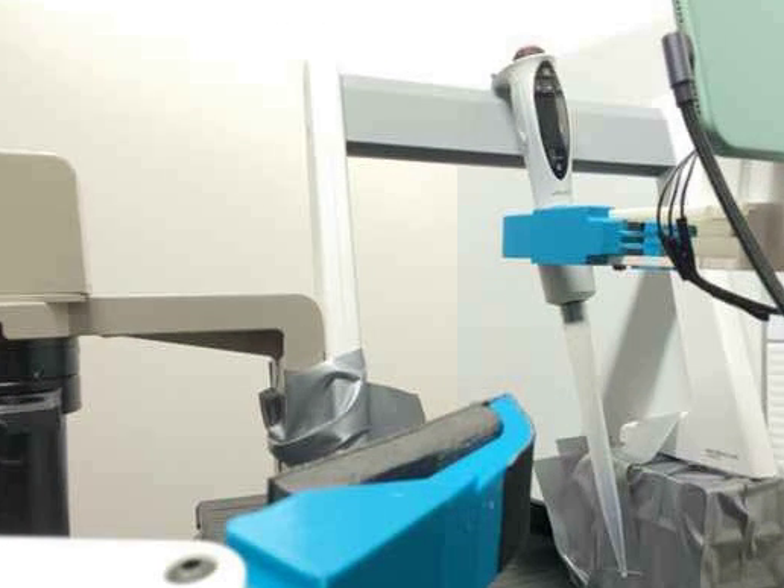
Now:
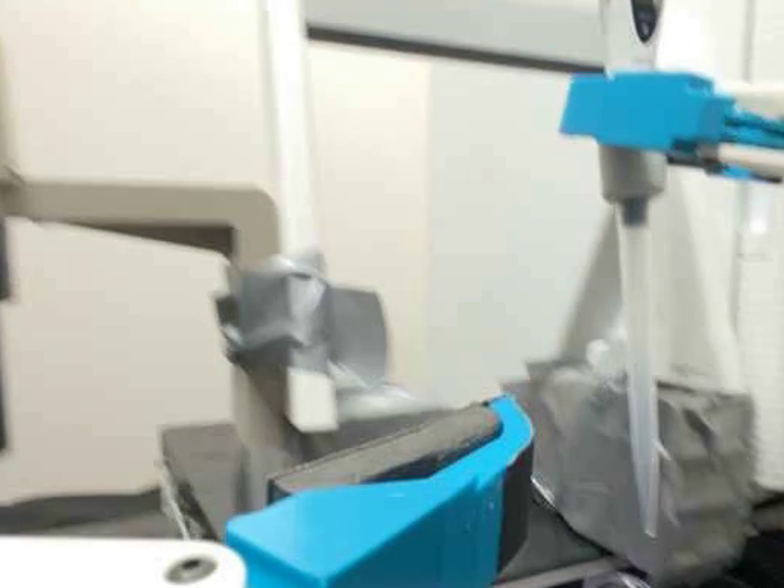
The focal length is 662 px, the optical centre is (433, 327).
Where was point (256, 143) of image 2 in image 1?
[293, 221]
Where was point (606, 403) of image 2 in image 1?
[638, 484]
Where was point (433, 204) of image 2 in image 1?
[463, 280]
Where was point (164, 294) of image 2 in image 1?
[205, 365]
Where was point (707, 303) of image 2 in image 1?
[735, 387]
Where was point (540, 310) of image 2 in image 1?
[570, 386]
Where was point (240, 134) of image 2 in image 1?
[279, 213]
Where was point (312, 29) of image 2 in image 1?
[350, 142]
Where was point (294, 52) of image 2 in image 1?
[334, 167]
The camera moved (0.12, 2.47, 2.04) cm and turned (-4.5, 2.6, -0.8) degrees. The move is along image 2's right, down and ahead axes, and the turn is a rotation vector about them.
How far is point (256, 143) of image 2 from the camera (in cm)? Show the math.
Same point in image 1: (293, 221)
Lens distortion: small
Without the rotation = (293, 221) rotated by (4.5, -2.6, 0.8) degrees = (261, 163)
Parallax in y = 163 − 143 = 20 px
Pixels from centre = 163 − 327 = -164 px
Depth = (focal length × move down − pixels from centre × move ahead) / parallax = (662 × 2.47 − (-164) × 2.04) / 20 = (1635.14 − (-334.56)) / 20 = 1969.7 / 20 = 98.5 cm
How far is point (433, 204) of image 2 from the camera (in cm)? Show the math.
Same point in image 1: (463, 280)
Lens distortion: small
Without the rotation = (463, 280) rotated by (4.5, -2.6, 0.8) degrees = (434, 228)
Parallax in y = 228 − 204 = 24 px
Pixels from centre = 228 − 327 = -99 px
Depth = (focal length × move down − pixels from centre × move ahead) / parallax = (662 × 2.47 − (-99) × 2.04) / 24 = (1635.14 − (-201.96)) / 24 = 1837.1 / 24 = 76.5 cm
